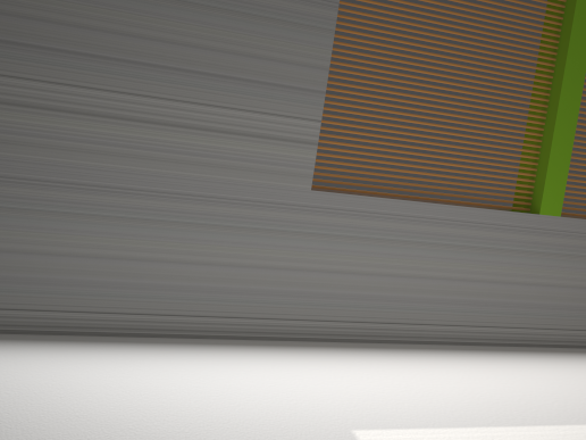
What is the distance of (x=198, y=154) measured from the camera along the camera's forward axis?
13.3 ft

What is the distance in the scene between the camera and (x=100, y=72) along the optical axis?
382 centimetres

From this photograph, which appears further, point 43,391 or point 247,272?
point 247,272

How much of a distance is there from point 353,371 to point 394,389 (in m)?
0.24

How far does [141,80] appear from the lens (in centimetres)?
390

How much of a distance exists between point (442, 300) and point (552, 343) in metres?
0.74

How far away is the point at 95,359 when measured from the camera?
3.67m

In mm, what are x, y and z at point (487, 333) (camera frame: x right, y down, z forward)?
(946, 551, 4858)

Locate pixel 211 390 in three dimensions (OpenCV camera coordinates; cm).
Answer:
(-28, 59, 350)

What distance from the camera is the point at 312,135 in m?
4.26

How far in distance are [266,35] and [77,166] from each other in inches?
36.6

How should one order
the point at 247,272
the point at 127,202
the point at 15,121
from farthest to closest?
the point at 247,272
the point at 127,202
the point at 15,121

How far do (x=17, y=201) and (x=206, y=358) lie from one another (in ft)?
3.04

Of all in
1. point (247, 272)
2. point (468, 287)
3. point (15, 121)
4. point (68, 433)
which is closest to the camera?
point (68, 433)

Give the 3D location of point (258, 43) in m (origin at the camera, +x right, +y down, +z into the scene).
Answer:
(-0.14, -0.72, 4.08)

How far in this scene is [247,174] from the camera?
416 centimetres

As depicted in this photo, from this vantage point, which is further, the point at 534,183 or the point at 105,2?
the point at 534,183

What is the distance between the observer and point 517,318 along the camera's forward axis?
492 centimetres

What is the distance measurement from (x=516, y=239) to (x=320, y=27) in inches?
57.7

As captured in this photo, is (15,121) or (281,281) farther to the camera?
(281,281)

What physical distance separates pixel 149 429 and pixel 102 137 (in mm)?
1301

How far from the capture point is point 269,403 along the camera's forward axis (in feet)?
11.3

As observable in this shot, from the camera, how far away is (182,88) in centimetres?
397
